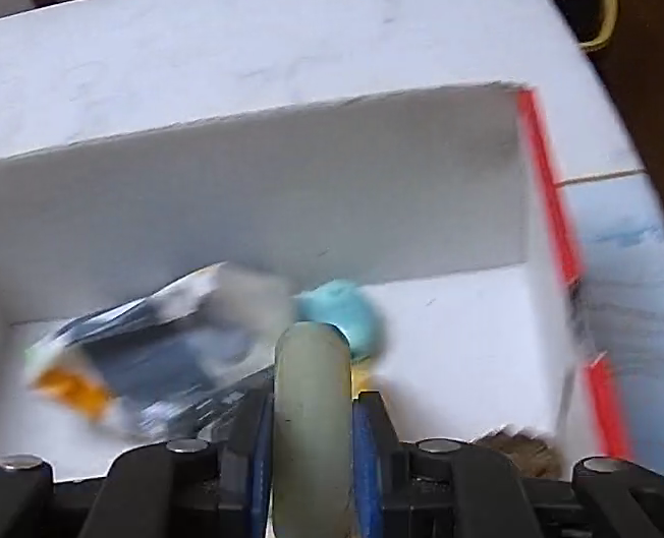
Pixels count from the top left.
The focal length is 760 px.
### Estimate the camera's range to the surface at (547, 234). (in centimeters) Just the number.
24.5

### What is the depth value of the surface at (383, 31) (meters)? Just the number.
0.499

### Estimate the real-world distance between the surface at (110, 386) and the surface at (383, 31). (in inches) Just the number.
12.1

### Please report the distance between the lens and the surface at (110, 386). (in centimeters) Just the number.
31.8

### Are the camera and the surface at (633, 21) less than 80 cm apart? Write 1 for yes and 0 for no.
0

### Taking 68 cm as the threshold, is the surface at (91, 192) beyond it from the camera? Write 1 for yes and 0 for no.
0

